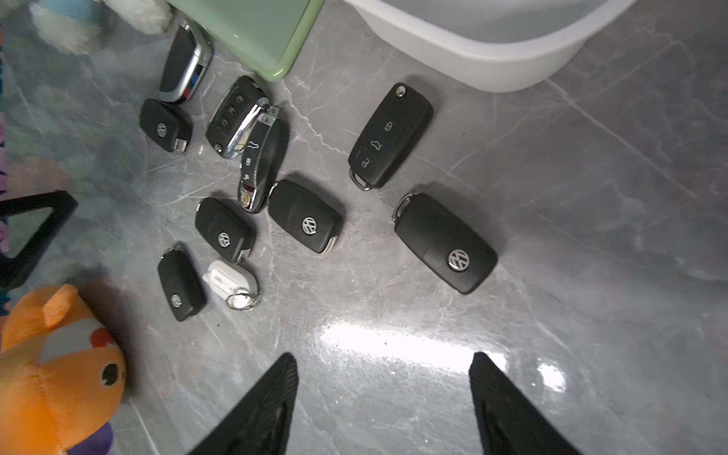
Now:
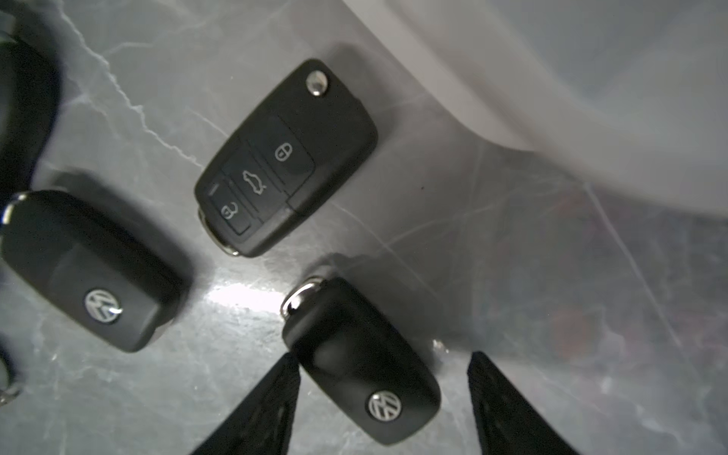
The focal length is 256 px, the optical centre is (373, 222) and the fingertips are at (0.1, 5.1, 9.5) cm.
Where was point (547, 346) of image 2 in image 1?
[575, 218]
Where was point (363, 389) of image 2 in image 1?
[443, 251]
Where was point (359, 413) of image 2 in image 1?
[443, 268]
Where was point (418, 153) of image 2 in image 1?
[458, 115]
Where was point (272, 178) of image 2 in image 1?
[384, 139]
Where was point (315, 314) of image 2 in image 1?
[410, 210]
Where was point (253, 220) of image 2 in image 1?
[376, 163]
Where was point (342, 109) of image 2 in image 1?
[413, 99]
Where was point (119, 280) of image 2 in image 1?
[317, 210]
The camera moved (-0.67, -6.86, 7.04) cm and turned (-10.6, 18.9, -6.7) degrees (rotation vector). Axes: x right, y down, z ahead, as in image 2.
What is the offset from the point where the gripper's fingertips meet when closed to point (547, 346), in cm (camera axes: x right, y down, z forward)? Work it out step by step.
In image 1: (575, 218)
Lens distortion: small
Without the rotation = (575, 218) rotated by (10.6, -18.9, 6.7) degrees = (466, 190)
Disparity in y = 190 - 346 = -156 px
Pixels from centre = 190 - 222 = -32 px
Depth = (focal length * move down - pixels from centre * move ahead) / disparity = (256 * (-6.86) - (-32) * 7.04) / (-156) = (-1756.16 - (-225.28)) / (-156) = -1530.88 / (-156) = 9.8 cm
Right of the camera ~ 6.7 cm
Down from the camera ~ 4.5 cm
Offset = (right, down, depth) - fingertips = (6.7, 4.5, 9.8) - (0.1, 5.1, 9.5) = (6.6, -0.6, 0.3) cm
If I closed now, would that point be between the fingertips? no
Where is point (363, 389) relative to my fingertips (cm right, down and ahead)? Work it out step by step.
In image 1: (443, 251)
Lens distortion: small
Without the rotation = (443, 251) rotated by (10.6, -18.9, 6.7) degrees = (356, 206)
Disparity in y = 206 - 389 = -183 px
Pixels from centre = 206 - 222 = -16 px
Depth = (focal length * move down - pixels from centre * move ahead) / disparity = (256 * (-6.86) - (-16) * 7.04) / (-183) = (-1756.16 - (-112.64)) / (-183) = -1643.52 / (-183) = 9.0 cm
Right of the camera ~ -0.3 cm
Down from the camera ~ 5.5 cm
Offset = (right, down, depth) - fingertips = (-0.3, 5.5, 9.0) - (0.1, 5.1, 9.5) = (-0.4, 0.4, -0.5) cm
If I closed now, would that point be between the fingertips? yes
